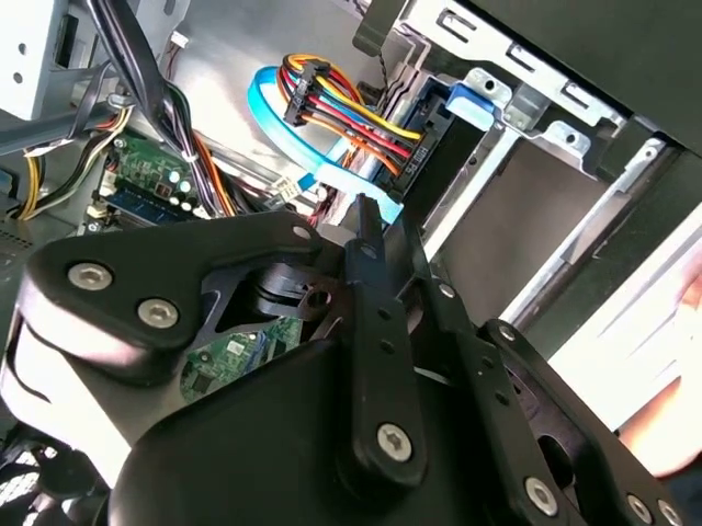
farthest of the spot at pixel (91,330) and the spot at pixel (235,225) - The spot at pixel (235,225)
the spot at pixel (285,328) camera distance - 36.5 centimetres
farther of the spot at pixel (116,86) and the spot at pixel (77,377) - The spot at pixel (116,86)
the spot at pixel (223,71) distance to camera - 29.5 centimetres
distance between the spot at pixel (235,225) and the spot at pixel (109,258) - 3.1 centimetres
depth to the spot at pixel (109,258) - 7.5 centimetres
